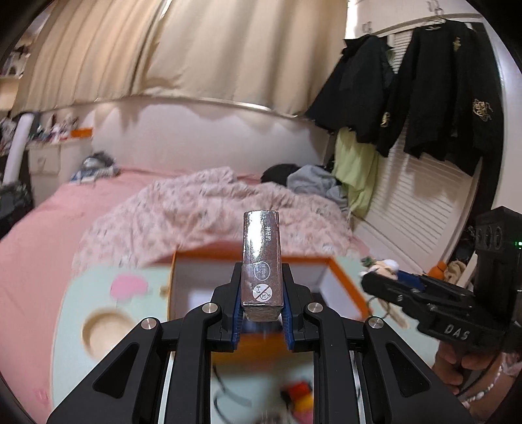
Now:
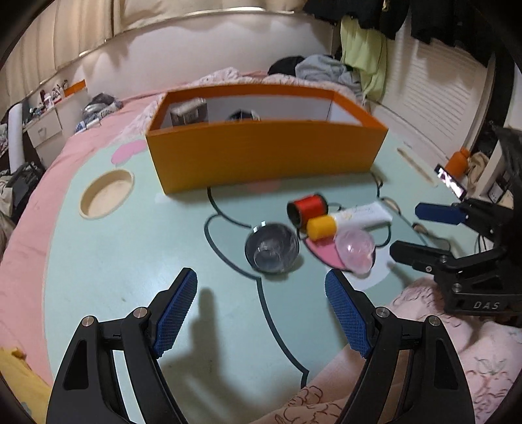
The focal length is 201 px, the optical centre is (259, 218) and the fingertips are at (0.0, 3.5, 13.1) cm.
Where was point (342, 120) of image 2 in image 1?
[334, 293]
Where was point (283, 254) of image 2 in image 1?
out of view
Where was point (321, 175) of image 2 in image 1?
[308, 350]
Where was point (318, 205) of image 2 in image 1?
[305, 391]
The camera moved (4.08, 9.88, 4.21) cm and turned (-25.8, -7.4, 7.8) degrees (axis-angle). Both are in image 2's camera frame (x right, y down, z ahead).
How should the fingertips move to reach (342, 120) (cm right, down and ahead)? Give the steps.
In image 1: (334, 293)
Lens distortion: too large to triangulate
Estimated depth ≈ 24.6 cm
Right of the camera ≈ 11.8 cm
Down from the camera ≈ -14.1 cm
Offset = (right, down, depth) - fingertips = (11.8, -14.1, 24.6) - (0.0, 3.5, 13.1) = (11.8, -17.6, 11.5) cm
Would closing now pinch that exact spot? no
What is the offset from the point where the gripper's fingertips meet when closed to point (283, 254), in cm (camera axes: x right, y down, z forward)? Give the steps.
In image 1: out of view, so can't triangulate
Estimated depth ≈ 13.2 cm
Right of the camera = (x - centre x) * depth / focal length = (283 - 259) * 13.2 / 201 = 1.6 cm
Down from the camera = (y - centre y) * depth / focal length = (254 - 218) * 13.2 / 201 = 2.4 cm
Offset = (right, down, depth) - fingertips = (1.6, 2.4, 13.2) - (0.0, 3.5, 13.1) = (1.6, -1.1, 0.1) cm
Would closing now pinch that exact spot? maybe
